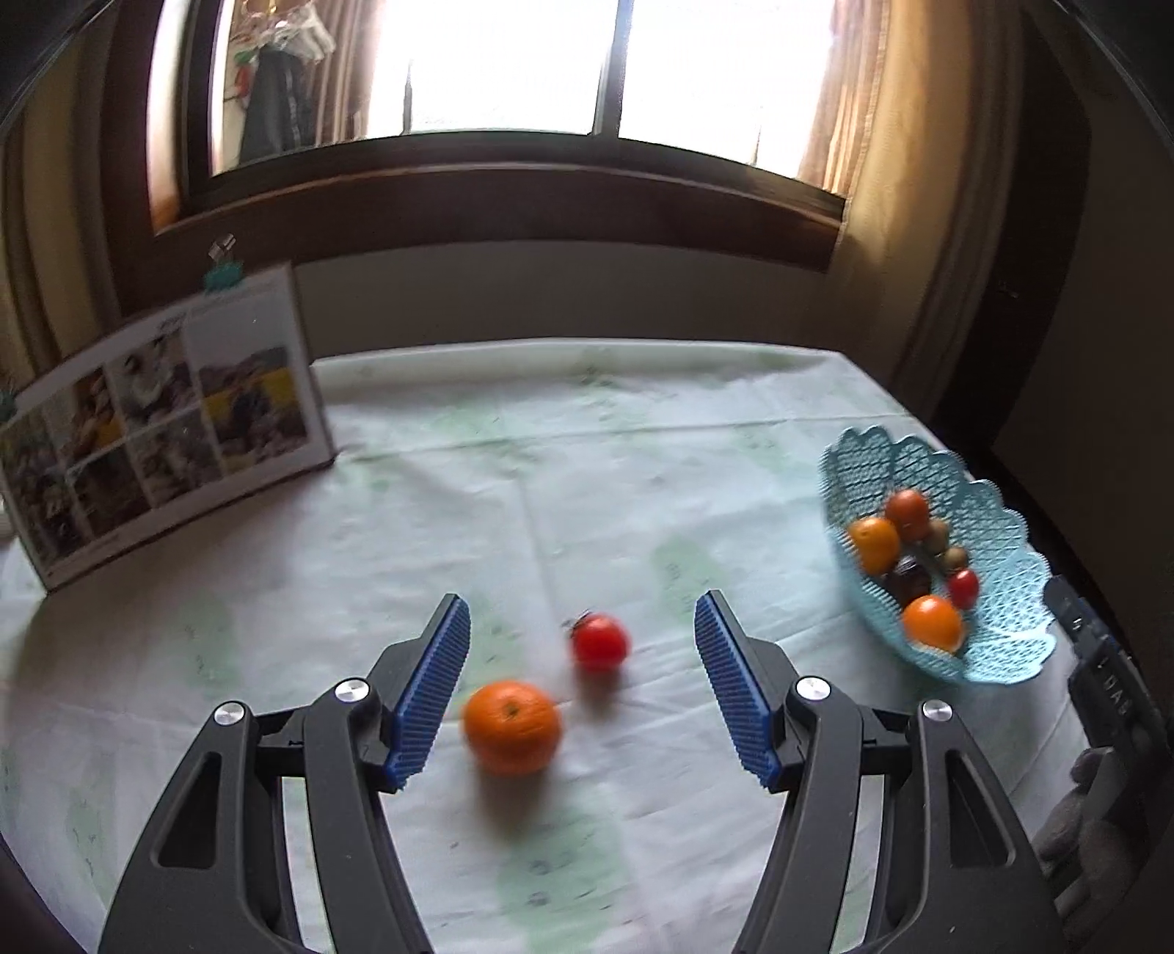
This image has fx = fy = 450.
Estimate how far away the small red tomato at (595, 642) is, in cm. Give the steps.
Real size ≈ 2.6 cm
Opposite edges: (571, 642), (629, 642)
Size in the image = 629 - 571 = 58 px
Distance from the camera = focal length × real size / size in the image = 450 × 2.6 / 58 = 20.2 cm
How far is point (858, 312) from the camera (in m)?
0.74
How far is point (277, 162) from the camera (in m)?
0.45
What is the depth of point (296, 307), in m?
0.23
